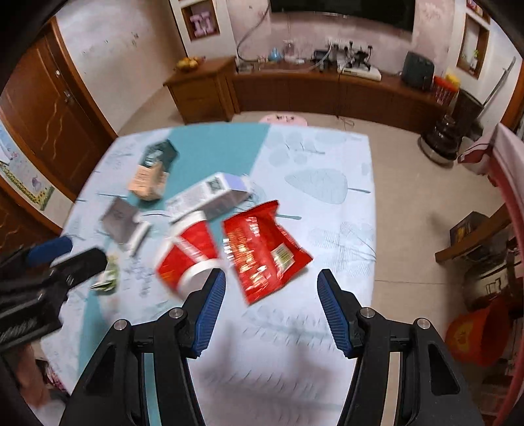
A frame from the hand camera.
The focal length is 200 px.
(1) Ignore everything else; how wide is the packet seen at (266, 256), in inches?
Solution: Approximately 2.8 inches.
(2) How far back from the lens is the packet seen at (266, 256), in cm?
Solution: It's 22.2 centimeters away.
